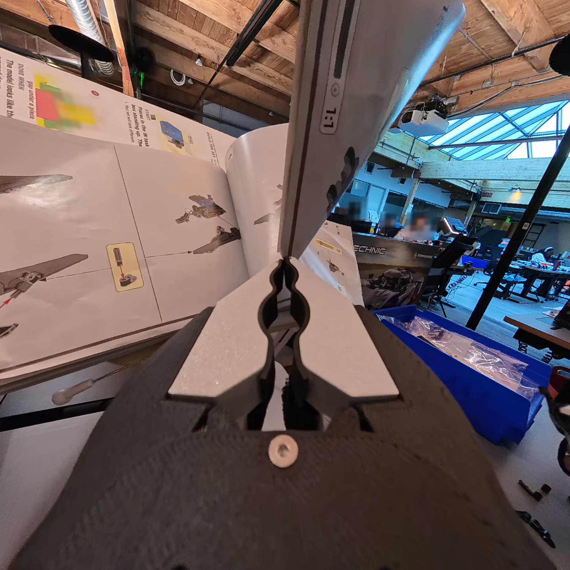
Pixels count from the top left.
<question>Next: depth of the instruction booklet near (123, 231) minus depth of the spot at pixel (425, 31). (Unit: mm) A rough figure will do.</question>
<answer>110 mm</answer>
<question>How far away does the spot at pixel (197, 15) sit from the point where this was shot, in mm? A rough figure will do.</question>
<answer>3635 mm</answer>
<question>Does the spot at pixel (340, 44) or the spot at pixel (460, 223) sit farther from the camera?</question>
<answer>the spot at pixel (460, 223)</answer>
<question>If you measured from the camera, would the spot at pixel (389, 392) or the spot at pixel (332, 228) be closer?</question>
<answer>the spot at pixel (389, 392)</answer>
<question>how far the instruction booklet near (123, 231) from the spot at pixel (28, 569)
(Unit: mm) A rough figure will do.</question>
<answer>196 mm</answer>
